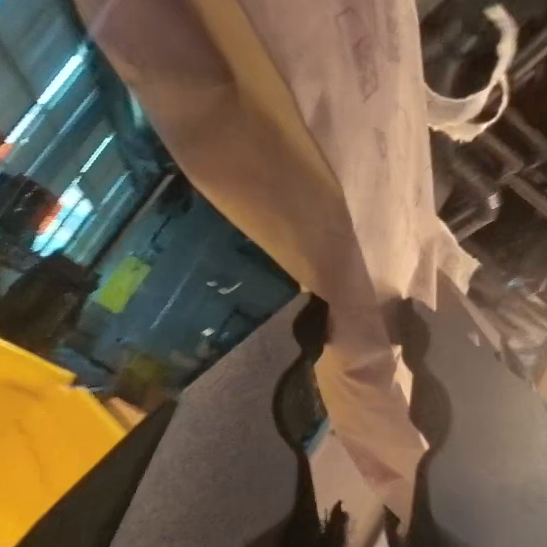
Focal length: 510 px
Checking: how far is the point at column 171, row 504 from my camera right now in inches? Answer in a sentence.
In this image, the depth of the point at column 171, row 504 is roughly 2.9 inches.
Depth reading at the point at column 40, row 404 in inches? Answer in a sentence.
The distance between the lens and the point at column 40, row 404 is 17.0 inches.
does the point at column 7, row 49 exceed 300 inches in distance from the camera
Answer yes or no.
No
Next, the distance between the point at column 171, row 504 and the point at column 144, row 385. In inches, please. Answer in a sentence.
Measured in 3D, the distance from the point at column 171, row 504 to the point at column 144, row 385 is 185.7 inches.
In this picture, how far from the camera is the point at column 144, row 385 in inches? Answer in a sentence.
The camera depth at the point at column 144, row 385 is 179.8 inches.
Give me the direct distance from the point at column 4, row 228 to the point at column 40, row 404. In inches, please. Answer in a sentence.
A string stretched from the point at column 4, row 228 to the point at column 40, row 404 would measure 186.8 inches.
For this image, determine the depth of the point at column 229, row 119. In inches, please. Answer in a sentence.
The point at column 229, row 119 has a depth from the camera of 3.8 inches.
